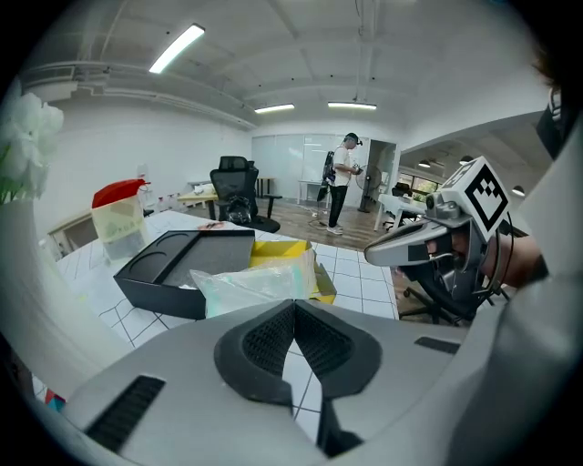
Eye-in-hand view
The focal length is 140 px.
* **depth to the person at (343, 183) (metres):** 2.09
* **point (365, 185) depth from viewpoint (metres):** 4.04
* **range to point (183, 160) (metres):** 2.76
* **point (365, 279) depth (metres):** 0.31
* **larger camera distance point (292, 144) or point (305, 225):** point (292, 144)
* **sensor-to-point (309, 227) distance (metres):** 2.63
